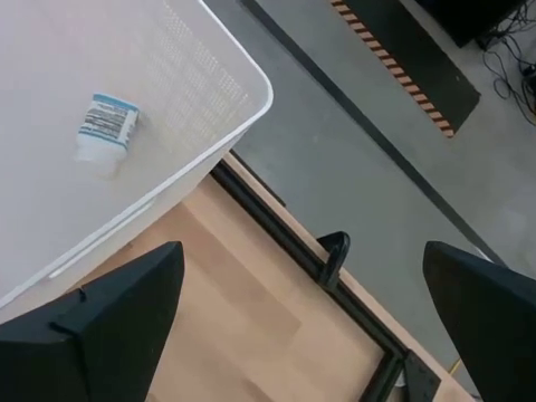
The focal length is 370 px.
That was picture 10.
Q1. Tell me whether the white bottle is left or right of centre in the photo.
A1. left

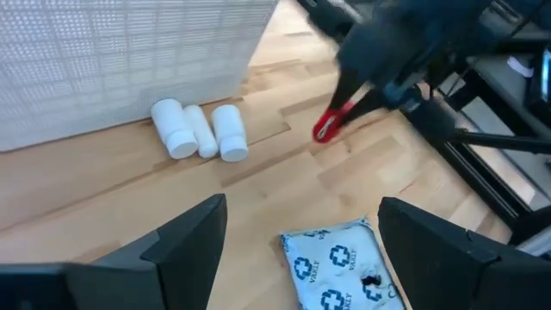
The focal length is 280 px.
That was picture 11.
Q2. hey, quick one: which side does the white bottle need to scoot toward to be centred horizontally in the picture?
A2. right

